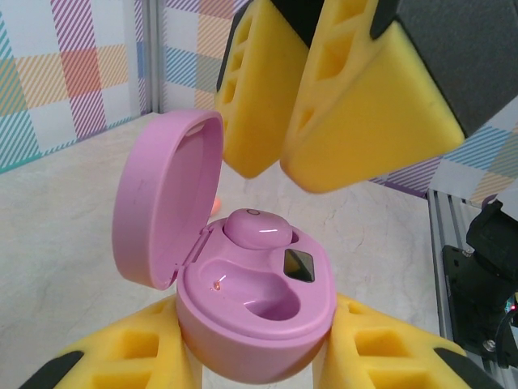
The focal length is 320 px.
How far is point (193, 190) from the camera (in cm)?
9.7
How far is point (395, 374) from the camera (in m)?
0.054
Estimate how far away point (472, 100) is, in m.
0.068
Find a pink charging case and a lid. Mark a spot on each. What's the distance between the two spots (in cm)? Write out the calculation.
Pink charging case: pixel (256, 299), depth ≈ 7.5 cm
Lid: pixel (173, 141), depth ≈ 6.0 cm
Difference across the image ≈ 3.8 cm
Depth difference = 7.5 - 6.0 = 1.5 cm
Straight-line distance = sqrt(difference across the image^2 + depth difference^2) = sqrt(3.8^2 + 1.5^2) = 4.1 cm
